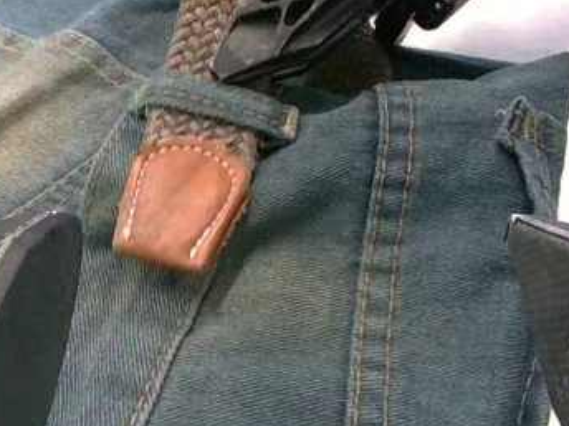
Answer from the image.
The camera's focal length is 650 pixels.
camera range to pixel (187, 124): 0.178 meters
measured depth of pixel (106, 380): 0.155 meters
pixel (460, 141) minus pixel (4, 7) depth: -0.066 meters
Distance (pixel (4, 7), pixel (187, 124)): 0.141 meters
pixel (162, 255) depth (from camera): 0.164 meters
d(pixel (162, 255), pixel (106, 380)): 0.034 meters
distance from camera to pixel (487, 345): 0.169 meters
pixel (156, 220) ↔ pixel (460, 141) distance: 0.096 meters
